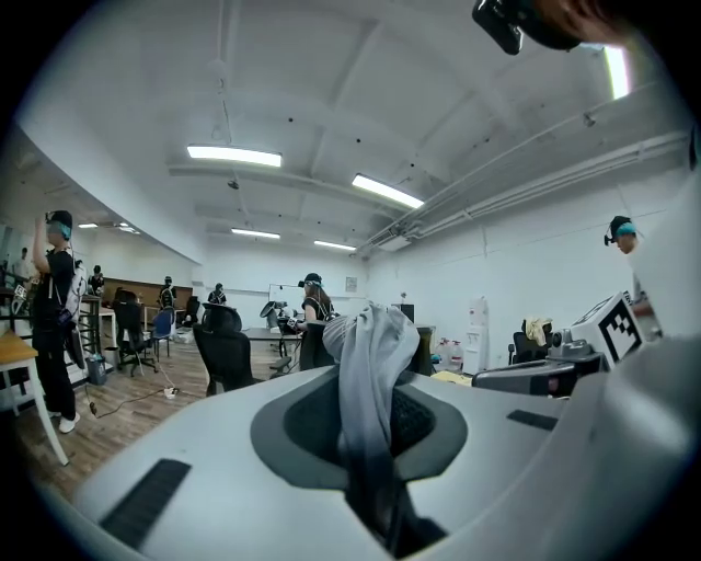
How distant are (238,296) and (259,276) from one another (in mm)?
889

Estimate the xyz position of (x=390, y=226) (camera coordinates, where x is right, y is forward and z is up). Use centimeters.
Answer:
(87.1, 358.2, 124.8)

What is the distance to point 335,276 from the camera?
19.045 feet

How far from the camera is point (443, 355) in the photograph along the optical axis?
2.898 metres

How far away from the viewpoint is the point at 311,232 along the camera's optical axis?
482.2 centimetres

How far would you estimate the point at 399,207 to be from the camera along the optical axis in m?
3.548

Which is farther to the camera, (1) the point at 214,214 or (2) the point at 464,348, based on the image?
(1) the point at 214,214

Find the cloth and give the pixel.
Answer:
(367, 362)

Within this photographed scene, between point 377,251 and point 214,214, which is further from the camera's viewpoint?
point 377,251

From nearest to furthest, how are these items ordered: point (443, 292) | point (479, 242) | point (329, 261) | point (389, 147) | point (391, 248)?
1. point (389, 147)
2. point (479, 242)
3. point (443, 292)
4. point (391, 248)
5. point (329, 261)

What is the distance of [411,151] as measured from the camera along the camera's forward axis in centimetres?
233.4

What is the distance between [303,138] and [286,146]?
0.346 meters

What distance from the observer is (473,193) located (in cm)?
261.6

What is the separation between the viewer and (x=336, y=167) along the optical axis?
275.0 cm

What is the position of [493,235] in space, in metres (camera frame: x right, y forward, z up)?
(2.629, 2.465, 0.863)

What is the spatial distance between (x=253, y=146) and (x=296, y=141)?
30.13 inches

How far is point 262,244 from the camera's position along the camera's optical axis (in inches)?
194.41

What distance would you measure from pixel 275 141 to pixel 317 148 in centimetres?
71.0
